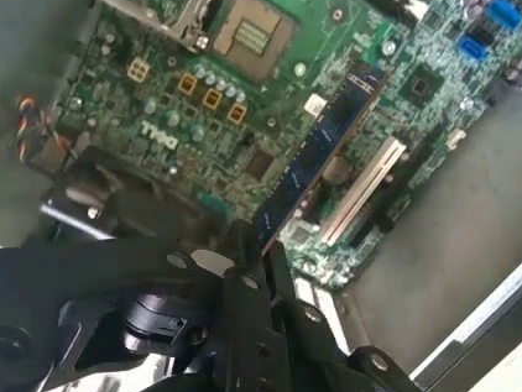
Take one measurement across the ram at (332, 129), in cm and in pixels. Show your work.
Physical span ≈ 6.0 cm
Endpoints: (258, 243), (373, 67)
Span in pixels = √((373 − 258)² + (243 − 67)²) = 210 px
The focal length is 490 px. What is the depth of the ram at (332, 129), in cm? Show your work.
Distance from the camera = focal length × physical span ÷ span in pixels = 490 × 6.0 ÷ 210 = 14.0 cm
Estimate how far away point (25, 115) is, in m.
0.27
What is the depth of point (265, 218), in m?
0.15
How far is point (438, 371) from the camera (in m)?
0.24
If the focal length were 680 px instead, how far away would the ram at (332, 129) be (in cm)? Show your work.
Distance from the camera = focal length × physical span ÷ span in pixels = 680 × 6.0 ÷ 210 = 19.4 cm
